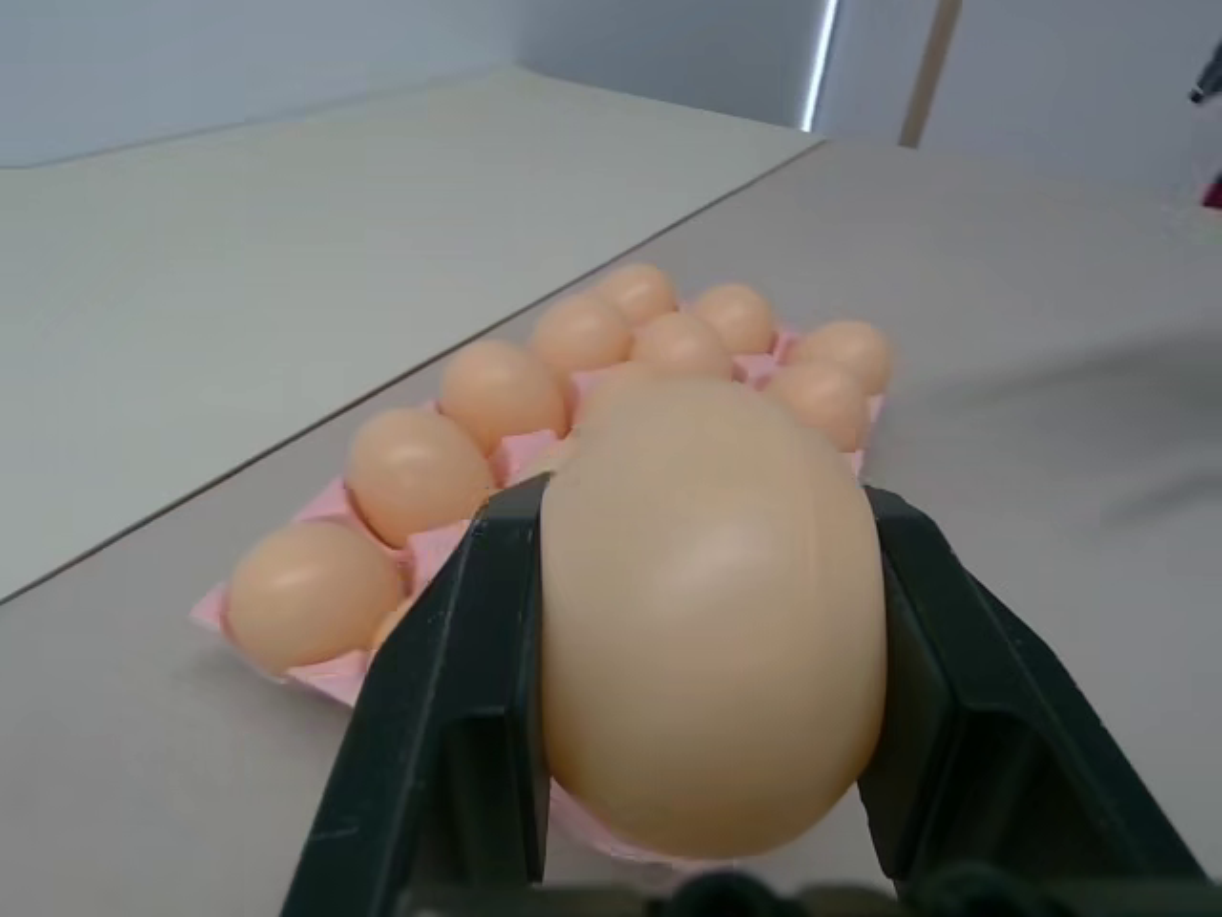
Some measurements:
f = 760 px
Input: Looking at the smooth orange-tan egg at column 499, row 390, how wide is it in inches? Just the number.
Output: 1.5
